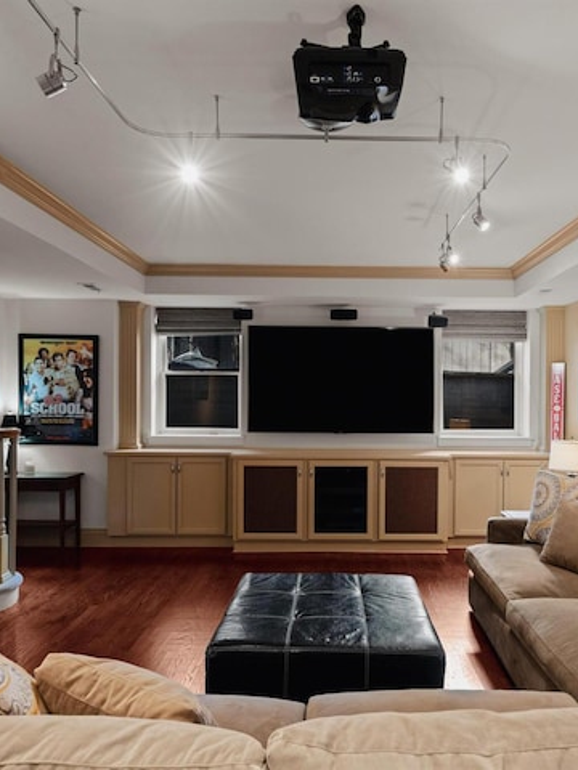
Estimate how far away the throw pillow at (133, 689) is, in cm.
121.5
